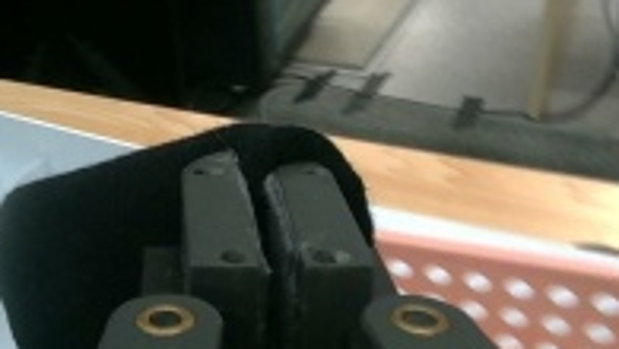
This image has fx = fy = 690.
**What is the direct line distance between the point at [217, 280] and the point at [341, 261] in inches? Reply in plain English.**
Just about 0.5 inches.

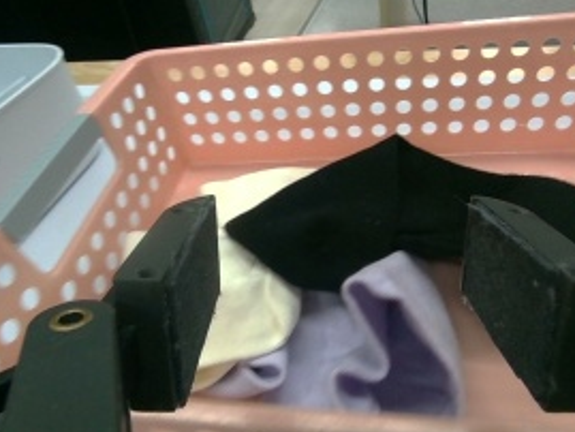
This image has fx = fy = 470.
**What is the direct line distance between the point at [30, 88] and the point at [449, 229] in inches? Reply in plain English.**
Just about 10.2 inches.

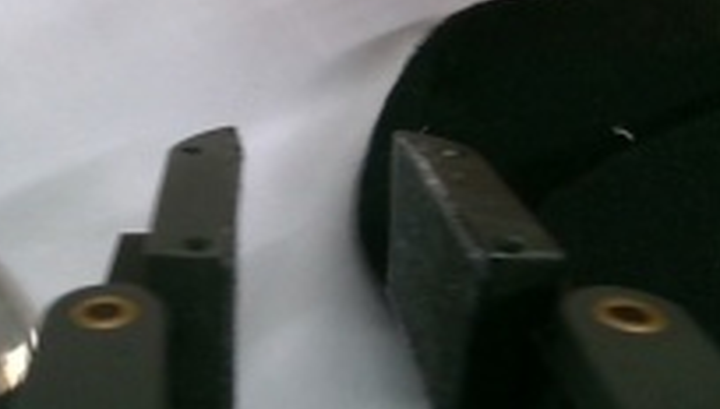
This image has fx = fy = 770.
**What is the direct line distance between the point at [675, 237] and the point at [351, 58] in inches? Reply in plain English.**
Just about 2.8 inches.

